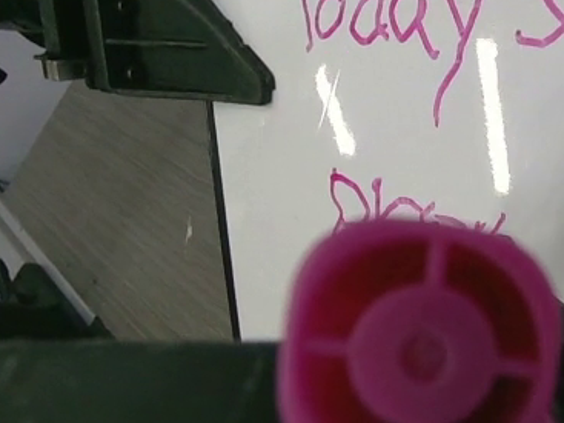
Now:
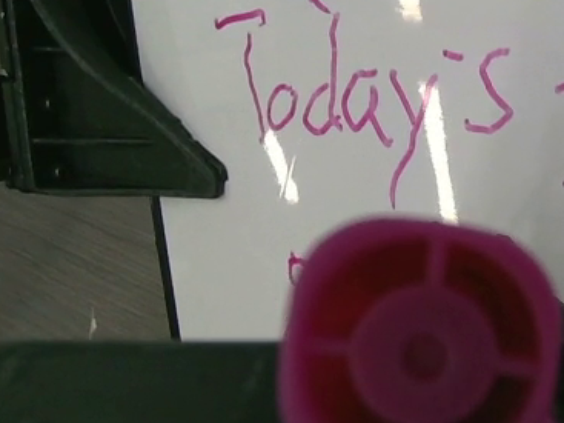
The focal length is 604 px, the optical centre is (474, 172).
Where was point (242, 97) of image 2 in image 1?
[291, 2]
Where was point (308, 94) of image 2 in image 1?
[356, 0]
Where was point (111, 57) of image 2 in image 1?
out of view
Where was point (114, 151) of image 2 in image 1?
[168, 53]
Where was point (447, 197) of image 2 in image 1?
[495, 119]
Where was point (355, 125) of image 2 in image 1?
[402, 35]
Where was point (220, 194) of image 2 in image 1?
[267, 102]
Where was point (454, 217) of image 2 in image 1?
[498, 139]
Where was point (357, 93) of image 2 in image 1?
out of view
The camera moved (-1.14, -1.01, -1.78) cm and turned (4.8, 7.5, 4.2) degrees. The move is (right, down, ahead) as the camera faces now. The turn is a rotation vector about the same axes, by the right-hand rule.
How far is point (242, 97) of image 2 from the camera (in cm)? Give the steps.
Match in image 1: (291, 2)
Lens distortion: small
With the camera's turn undone = (291, 2) rotated by (-4.8, -7.5, -4.2) degrees = (194, 65)
Disparity in x = 194 - 242 = -48 px
Pixels from centre = 194 - 474 = -280 px
Depth = (focal length * move right - pixels from centre * move ahead) / disparity = (604 * (-1.14) - (-280) * (-1.78)) / (-48) = (-688.56 - 498.4) / (-48) = -1186.96 / (-48) = 24.7 cm
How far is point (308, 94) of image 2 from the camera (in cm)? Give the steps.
Match in image 1: (356, 0)
Lens distortion: small
With the camera's turn undone = (356, 0) rotated by (-4.8, -7.5, -4.2) degrees = (264, 61)
Disparity in x = 264 - 308 = -44 px
Pixels from centre = 264 - 474 = -210 px
Depth = (focal length * move right - pixels from centre * move ahead) / disparity = (604 * (-1.14) - (-210) * (-1.78)) / (-44) = (-688.56 - 373.8) / (-44) = -1062.36 / (-44) = 24.1 cm
